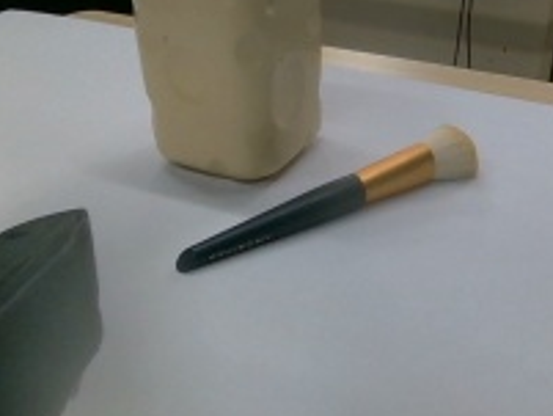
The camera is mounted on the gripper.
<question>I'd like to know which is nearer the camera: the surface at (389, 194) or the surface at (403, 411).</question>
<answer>the surface at (403, 411)</answer>
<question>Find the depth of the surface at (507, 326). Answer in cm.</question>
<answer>23 centimetres</answer>
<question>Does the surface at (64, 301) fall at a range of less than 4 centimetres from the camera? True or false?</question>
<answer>false</answer>
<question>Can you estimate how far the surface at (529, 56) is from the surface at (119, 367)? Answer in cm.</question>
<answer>145 centimetres</answer>
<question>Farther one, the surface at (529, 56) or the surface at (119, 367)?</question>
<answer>the surface at (529, 56)</answer>
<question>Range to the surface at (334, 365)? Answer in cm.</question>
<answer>22 centimetres</answer>
